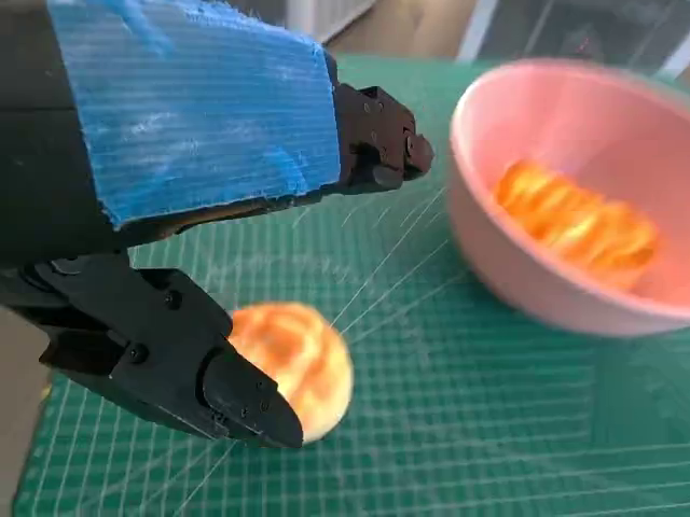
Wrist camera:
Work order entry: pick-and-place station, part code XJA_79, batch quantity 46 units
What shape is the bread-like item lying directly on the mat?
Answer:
Roundish
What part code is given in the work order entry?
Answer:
XJA_79
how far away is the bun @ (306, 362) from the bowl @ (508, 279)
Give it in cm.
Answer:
11.7 centimetres
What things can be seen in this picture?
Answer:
A black gripper with blue tape, a green gridded mat, a pink bowl and two orange-brown bread-like items.
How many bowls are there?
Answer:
One
